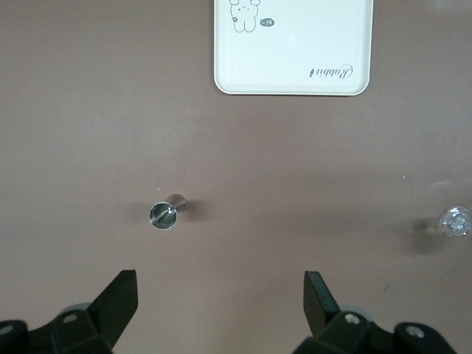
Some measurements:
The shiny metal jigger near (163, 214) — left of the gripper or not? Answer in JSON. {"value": true}
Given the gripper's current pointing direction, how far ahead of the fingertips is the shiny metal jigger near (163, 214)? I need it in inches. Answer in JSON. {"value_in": 12.7}
